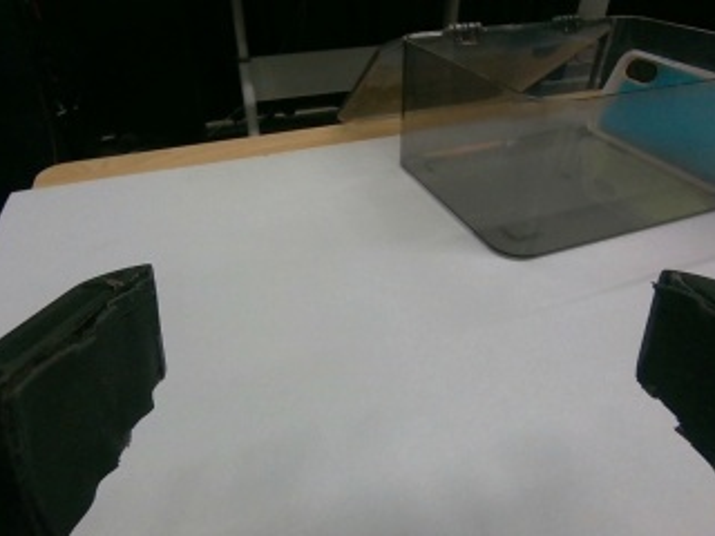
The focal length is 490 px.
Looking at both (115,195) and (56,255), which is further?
(115,195)

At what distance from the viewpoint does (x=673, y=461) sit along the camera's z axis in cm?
19.1

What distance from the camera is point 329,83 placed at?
1758mm

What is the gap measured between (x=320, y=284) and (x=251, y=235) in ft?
0.236

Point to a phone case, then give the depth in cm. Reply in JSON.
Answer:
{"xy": [698, 126], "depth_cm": 28.7}

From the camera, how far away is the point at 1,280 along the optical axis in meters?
0.286

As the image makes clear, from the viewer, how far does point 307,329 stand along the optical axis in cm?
25.2

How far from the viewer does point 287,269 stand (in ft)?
0.962

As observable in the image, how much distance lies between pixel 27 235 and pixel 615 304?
14.61 inches

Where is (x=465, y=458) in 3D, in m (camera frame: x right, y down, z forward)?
(0.043, 0.076, 0.193)

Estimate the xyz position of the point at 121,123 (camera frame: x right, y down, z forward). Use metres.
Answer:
(-0.808, -0.494, 1.652)

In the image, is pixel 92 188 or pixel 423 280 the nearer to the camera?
pixel 423 280

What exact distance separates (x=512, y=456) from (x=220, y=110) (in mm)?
1753

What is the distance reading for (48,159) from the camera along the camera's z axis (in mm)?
1290

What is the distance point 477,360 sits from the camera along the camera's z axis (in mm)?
234

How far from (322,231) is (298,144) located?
0.184 metres

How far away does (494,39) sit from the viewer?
0.389m

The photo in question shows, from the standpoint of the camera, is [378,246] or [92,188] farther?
[92,188]
